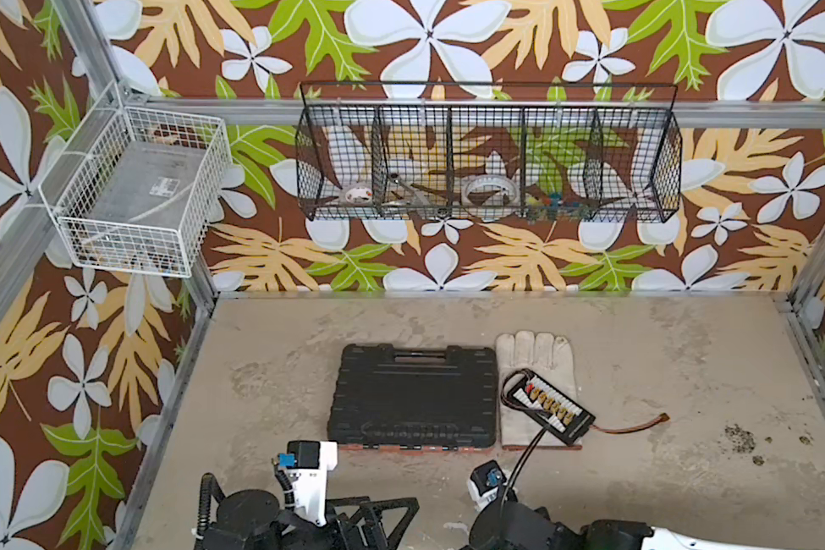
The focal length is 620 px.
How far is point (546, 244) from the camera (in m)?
1.176
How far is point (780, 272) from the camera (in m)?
1.237
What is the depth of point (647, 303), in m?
1.216
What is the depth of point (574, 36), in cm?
87.5
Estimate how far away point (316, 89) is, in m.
0.937
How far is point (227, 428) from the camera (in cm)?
104.7
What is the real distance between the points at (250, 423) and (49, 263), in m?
0.378
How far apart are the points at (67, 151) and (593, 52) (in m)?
0.729
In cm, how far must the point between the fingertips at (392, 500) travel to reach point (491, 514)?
17.4
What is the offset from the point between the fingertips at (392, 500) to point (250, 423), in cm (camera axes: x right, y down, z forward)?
-27.7, -6.0, 30.4
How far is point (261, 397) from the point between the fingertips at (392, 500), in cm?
44.6
